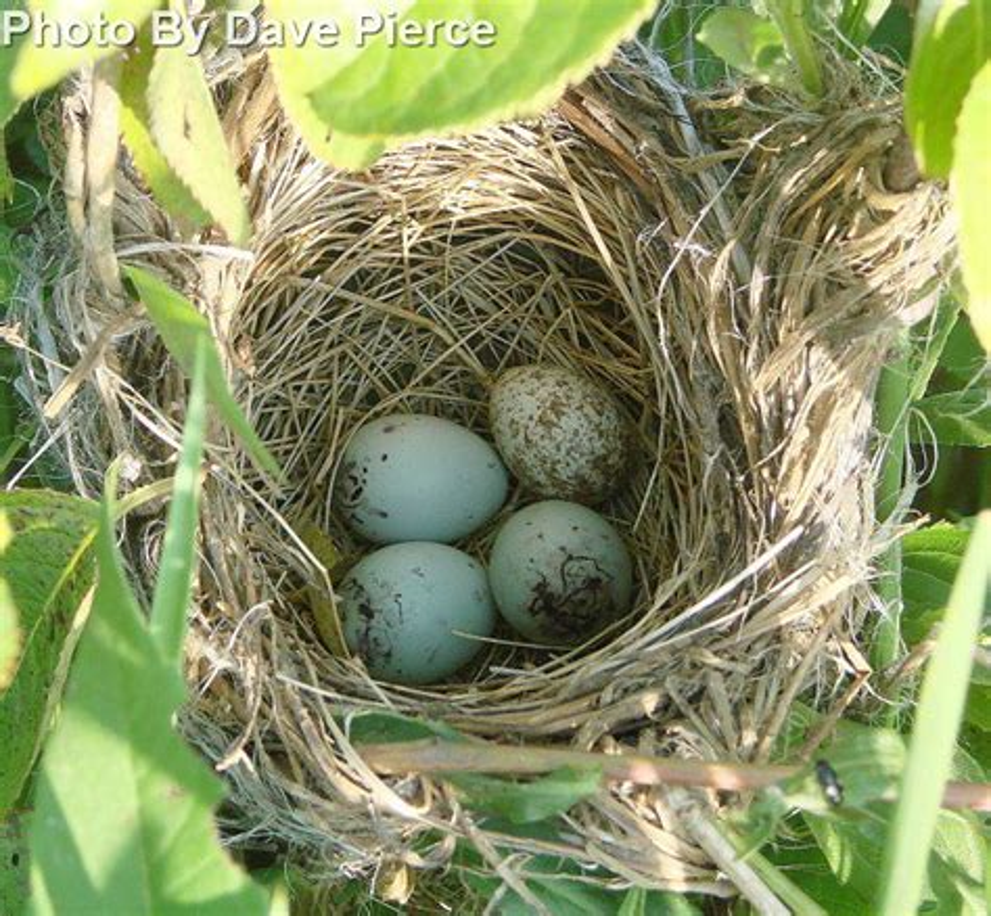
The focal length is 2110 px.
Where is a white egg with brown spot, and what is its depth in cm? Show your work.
Pixel: (419, 479)
Endpoints: (337, 479), (506, 479)
Size in the image = 506 − 337 = 169 px
Physical size ≈ 2.7 cm
Distance = focal length × physical size / size in the image = 2110 × 2.7 / 169 = 33.7 cm
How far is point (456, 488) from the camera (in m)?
0.334
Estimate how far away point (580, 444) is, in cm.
32.9
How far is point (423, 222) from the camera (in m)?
0.325
